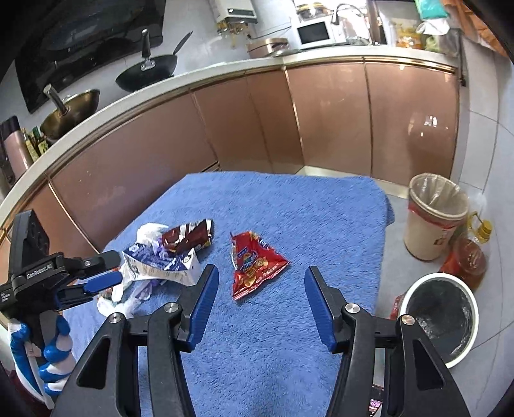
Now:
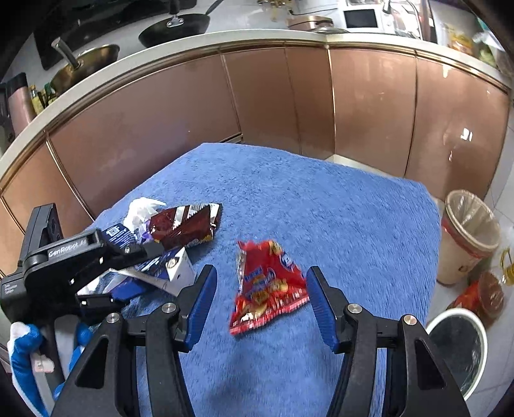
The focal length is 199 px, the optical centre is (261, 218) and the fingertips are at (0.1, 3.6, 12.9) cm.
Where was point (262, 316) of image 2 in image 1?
[254, 284]
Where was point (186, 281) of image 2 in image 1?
[197, 271]
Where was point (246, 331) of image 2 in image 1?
[245, 296]
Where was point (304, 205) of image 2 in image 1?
[274, 210]
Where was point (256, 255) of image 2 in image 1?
[242, 240]
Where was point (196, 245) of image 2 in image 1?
[199, 250]
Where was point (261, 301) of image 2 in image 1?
[251, 275]
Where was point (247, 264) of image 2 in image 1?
[237, 246]
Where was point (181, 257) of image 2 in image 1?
[193, 254]
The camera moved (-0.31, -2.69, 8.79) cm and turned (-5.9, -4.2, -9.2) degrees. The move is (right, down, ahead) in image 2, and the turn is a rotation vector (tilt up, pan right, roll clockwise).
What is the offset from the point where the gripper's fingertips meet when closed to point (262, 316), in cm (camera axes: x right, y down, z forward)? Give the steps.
In image 1: (254, 284)
Lens distortion: too large to triangulate
Depth ≈ 15.2 cm
Right of the camera ≈ 0.1 cm
Down from the camera ≈ 8.3 cm
Offset = (right, down, depth) − fingertips = (0.1, 8.3, 15.2) − (0.1, 3.6, 12.9) = (0.0, 4.7, 2.3) cm
Is that point where the fingertips would close? no
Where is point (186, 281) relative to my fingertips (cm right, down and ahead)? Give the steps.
In image 1: (197, 271)
Lens distortion: small
Corrected for the turn = (197, 271) rotated by (5.9, 4.2, 9.2) degrees = (208, 240)
Parallax in y = 240 − 281 = -41 px
Pixels from centre = 240 − 218 = 22 px
Depth = (focal length × move down − pixels from centre × move ahead) ÷ parallax = (199 × (-2.69) − 22 × 8.79) ÷ (-41) = (-535.31 − 193.38) ÷ (-41) = -728.69 ÷ (-41) = 17.8 cm
Right of the camera ≈ -7.4 cm
Down from the camera ≈ 6.2 cm
Offset = (right, down, depth) − fingertips = (-7.4, 6.2, 17.8) − (0.1, 3.6, 12.9) = (-7.5, 2.6, 4.9) cm
Is that point where the fingertips would close? no
